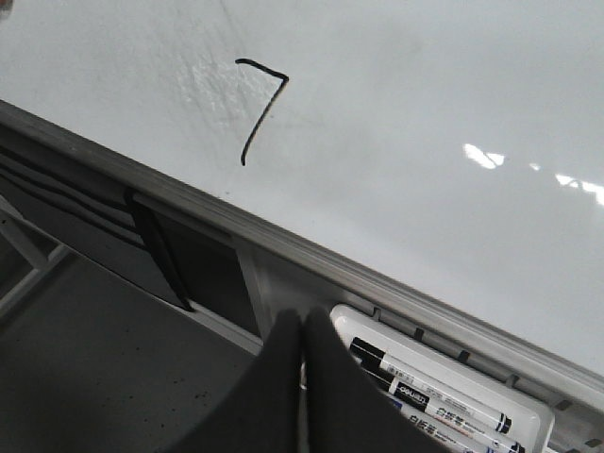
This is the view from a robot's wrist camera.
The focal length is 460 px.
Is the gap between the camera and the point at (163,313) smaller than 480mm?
no
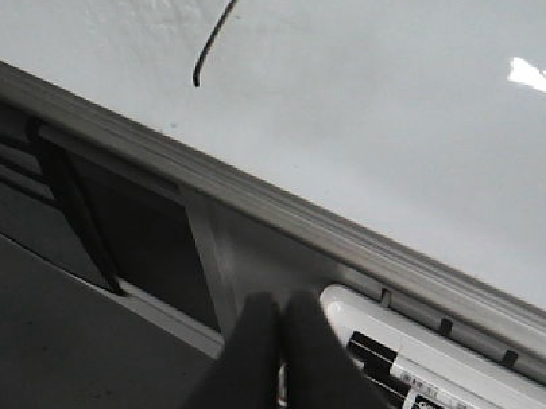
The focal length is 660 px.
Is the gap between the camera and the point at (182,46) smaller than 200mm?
no
